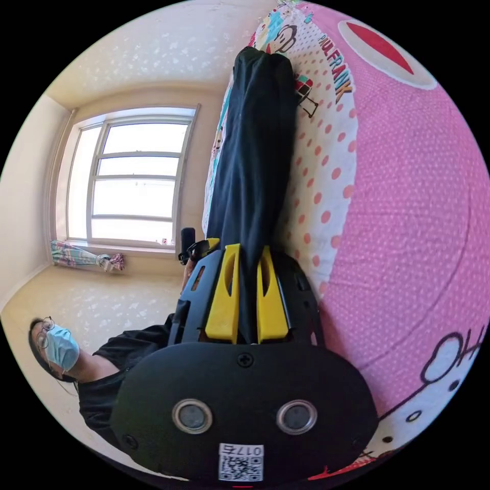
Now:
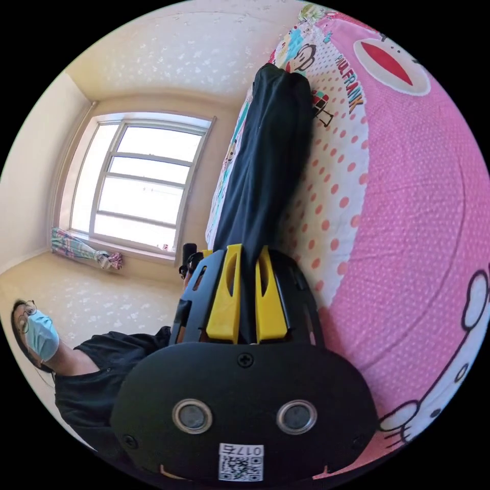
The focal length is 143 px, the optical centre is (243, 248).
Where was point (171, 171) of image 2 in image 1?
[160, 164]
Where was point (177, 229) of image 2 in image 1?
[174, 222]
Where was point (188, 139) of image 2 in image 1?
[174, 129]
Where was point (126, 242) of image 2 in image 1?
[125, 242]
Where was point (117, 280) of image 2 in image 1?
[122, 281]
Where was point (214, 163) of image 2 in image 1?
[203, 151]
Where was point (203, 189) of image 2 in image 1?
[195, 178]
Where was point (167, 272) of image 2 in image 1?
[169, 265]
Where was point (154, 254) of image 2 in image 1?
[155, 249]
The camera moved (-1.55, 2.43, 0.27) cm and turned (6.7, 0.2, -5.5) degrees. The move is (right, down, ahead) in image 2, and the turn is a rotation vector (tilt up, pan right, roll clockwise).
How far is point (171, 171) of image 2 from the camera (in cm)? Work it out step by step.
Match in image 1: (160, 164)
Lens distortion: too large to triangulate
Depth by eye ≈ 149.9 cm
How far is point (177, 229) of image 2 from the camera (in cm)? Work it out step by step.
Match in image 1: (174, 222)
Lens distortion: too large to triangulate
Depth by eye ≈ 154.0 cm
